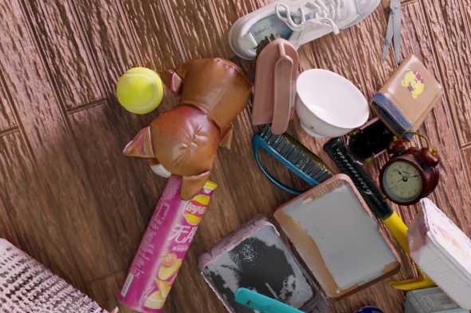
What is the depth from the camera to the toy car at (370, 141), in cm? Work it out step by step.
Edges: (351, 154), (388, 128)
Real size across the view: about 7.0 cm
Size in pixels = sqrt((388 - 351)^2 + (154 - 128)^2) = 45 px
Focal length: about 730 px
Depth = focal length * real size / size in pixels = 730 * 7.0 / 45 = 113.6 cm
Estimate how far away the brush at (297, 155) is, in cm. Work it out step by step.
Edges: (255, 130), (322, 182)
Real size across the view: about 12.7 cm
Size in pixels = sqrt((322 - 255)^2 + (182 - 130)^2) = 85 px
Depth = focal length * real size / size in pixels = 730 * 12.7 / 85 = 109.1 cm
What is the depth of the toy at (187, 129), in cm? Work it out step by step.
Edges: (224, 59), (162, 176)
Real size across the view: about 18.5 cm
Size in pixels = sqrt((224 - 162)^2 + (176 - 59)^2) = 132 px
Depth = focal length * real size / size in pixels = 730 * 18.5 / 132 = 102.3 cm
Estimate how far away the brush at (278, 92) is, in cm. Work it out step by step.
Edges: (282, 38), (273, 133)
Real size across the view: about 13.4 cm
Size in pixels = sqrt((282 - 273)^2 + (133 - 38)^2) = 95 px
Depth = focal length * real size / size in pixels = 730 * 13.4 / 95 = 103.0 cm
